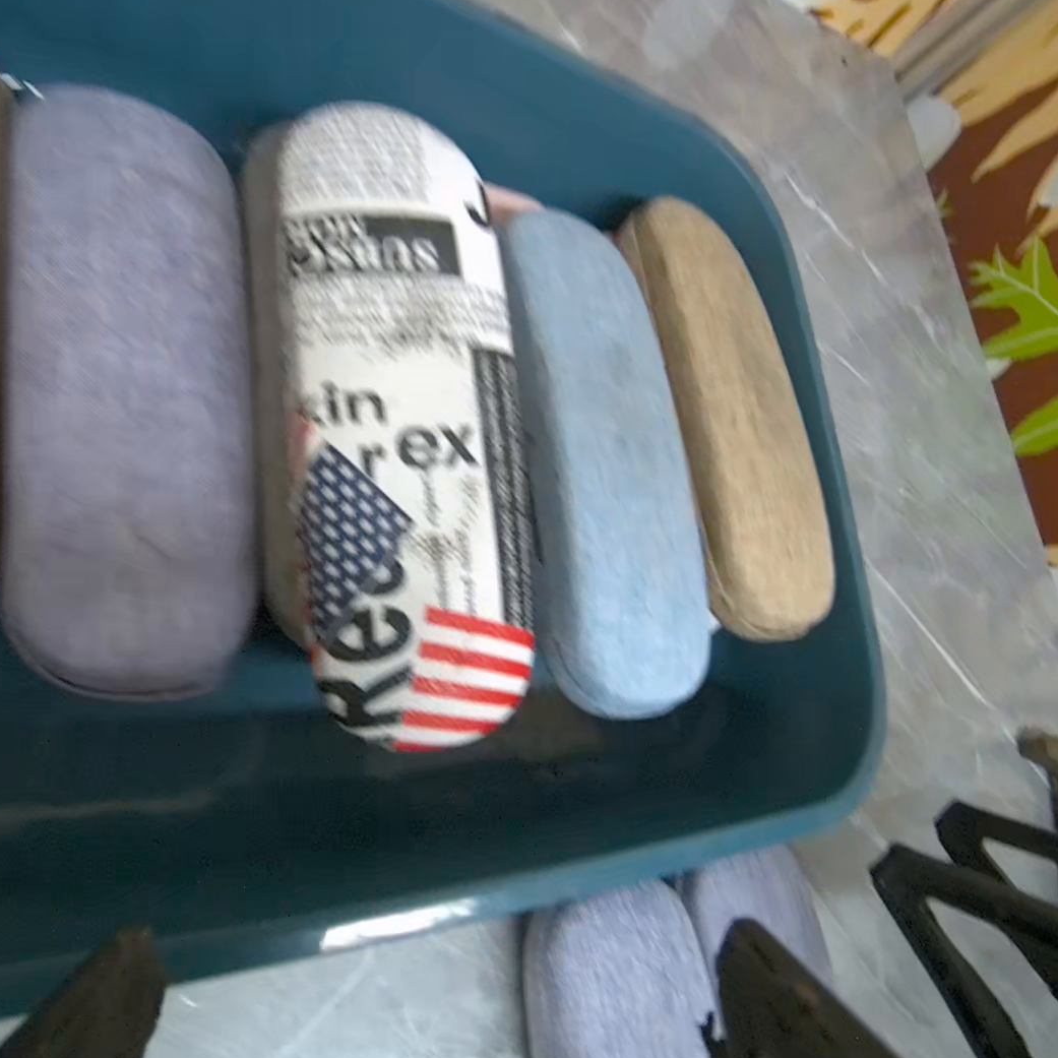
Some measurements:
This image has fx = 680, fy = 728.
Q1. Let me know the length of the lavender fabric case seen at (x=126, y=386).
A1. 159 millimetres

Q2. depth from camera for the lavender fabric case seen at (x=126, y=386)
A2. 169 millimetres

